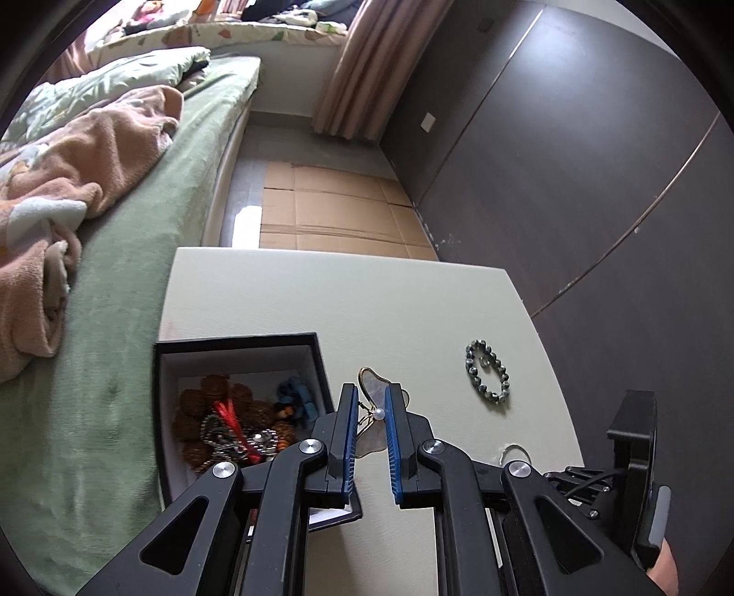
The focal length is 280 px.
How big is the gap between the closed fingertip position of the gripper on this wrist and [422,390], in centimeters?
13.2

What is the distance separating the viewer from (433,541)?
0.567ft

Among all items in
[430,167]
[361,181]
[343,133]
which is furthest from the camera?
[343,133]

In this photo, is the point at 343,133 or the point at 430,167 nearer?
the point at 430,167

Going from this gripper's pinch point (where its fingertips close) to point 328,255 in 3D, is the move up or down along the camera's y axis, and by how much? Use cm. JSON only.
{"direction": "up", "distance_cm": 10.2}

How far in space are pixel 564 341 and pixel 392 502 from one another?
665mm

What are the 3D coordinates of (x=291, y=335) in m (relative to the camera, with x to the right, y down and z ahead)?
(-0.047, 0.010, 0.168)

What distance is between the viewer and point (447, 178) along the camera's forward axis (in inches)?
40.72

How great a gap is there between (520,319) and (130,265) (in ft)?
1.564

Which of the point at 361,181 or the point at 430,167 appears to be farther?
the point at 361,181

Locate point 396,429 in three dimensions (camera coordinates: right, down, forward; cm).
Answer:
(0.9, 3.6, 8.6)

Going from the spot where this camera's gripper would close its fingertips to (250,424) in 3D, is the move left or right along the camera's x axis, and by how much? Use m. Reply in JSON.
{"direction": "left", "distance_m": 0.071}

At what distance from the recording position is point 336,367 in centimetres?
23.3

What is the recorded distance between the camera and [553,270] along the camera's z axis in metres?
0.644

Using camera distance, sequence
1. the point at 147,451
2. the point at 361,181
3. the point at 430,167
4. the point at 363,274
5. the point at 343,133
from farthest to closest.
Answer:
the point at 343,133
the point at 361,181
the point at 430,167
the point at 363,274
the point at 147,451

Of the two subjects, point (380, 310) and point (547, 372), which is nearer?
point (380, 310)

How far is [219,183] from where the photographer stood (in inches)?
21.95

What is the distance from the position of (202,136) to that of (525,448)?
67.2cm

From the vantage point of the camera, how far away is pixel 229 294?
229 millimetres

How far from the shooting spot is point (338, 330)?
0.252 meters

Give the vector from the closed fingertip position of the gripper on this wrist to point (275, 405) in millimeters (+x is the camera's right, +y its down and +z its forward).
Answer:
(-60, 21, 39)

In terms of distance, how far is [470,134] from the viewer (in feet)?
2.866

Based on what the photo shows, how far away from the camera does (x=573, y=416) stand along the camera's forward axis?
0.568m

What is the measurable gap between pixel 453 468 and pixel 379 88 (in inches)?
67.20

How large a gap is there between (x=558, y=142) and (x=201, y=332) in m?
0.925

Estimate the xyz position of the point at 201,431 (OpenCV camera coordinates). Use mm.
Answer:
(-103, 70, 142)

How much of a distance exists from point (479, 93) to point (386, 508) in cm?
127.2
